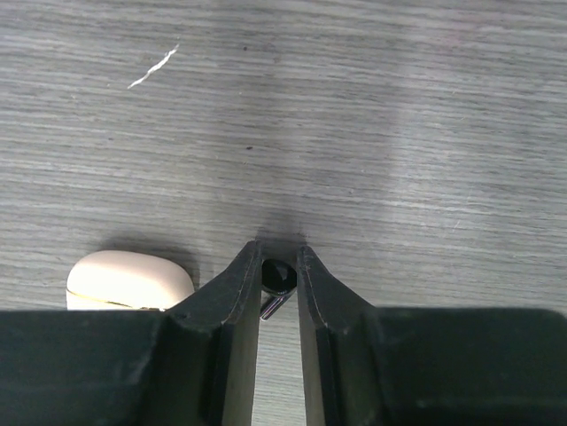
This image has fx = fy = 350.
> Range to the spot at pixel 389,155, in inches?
About 5.4 in.
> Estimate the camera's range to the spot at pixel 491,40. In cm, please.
About 12.3 cm.
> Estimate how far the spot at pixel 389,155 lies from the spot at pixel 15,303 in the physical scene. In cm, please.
About 18.9 cm.
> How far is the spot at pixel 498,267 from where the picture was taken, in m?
About 0.149 m.
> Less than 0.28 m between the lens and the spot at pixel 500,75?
Yes.
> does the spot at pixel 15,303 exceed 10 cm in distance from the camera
Yes.
